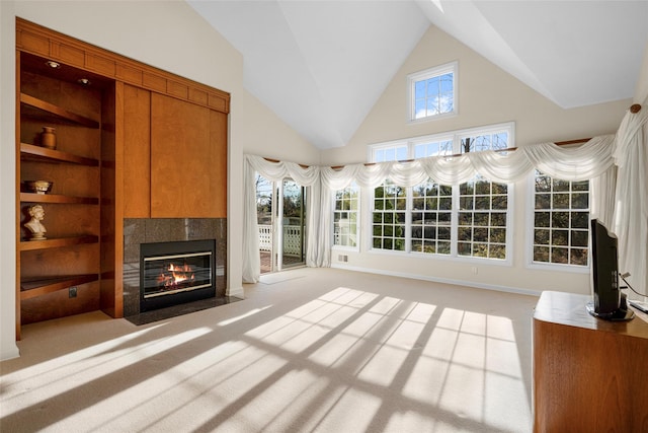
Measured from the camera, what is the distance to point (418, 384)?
231 cm

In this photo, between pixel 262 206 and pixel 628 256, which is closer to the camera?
pixel 628 256

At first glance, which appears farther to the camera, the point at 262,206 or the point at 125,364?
the point at 262,206

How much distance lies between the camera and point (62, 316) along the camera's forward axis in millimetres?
3660

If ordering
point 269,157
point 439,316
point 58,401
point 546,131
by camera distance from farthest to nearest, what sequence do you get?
point 269,157, point 546,131, point 439,316, point 58,401

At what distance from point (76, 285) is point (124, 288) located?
0.51 m

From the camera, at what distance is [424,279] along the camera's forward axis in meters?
5.95

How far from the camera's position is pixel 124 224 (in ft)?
12.0

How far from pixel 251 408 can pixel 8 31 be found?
3.44 meters

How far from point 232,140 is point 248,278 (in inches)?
91.7

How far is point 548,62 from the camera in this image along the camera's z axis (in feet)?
13.3

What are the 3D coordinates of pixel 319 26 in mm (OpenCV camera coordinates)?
(-67, -2769, 4809)

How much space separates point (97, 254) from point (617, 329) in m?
4.69

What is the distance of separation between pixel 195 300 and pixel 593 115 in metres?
5.95

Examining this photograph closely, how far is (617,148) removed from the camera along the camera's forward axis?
395cm

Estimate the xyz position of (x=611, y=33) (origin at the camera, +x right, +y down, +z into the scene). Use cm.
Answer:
(298, -189, 342)

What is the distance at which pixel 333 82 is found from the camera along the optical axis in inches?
224

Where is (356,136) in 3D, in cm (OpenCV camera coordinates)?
(69, -167, 686)

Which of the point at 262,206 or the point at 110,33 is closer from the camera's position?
the point at 110,33

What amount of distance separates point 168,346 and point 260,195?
3.74 metres

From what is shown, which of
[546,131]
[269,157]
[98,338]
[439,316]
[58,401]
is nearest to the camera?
[58,401]

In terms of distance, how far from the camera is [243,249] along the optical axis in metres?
5.63

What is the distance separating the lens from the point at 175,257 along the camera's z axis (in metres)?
4.14
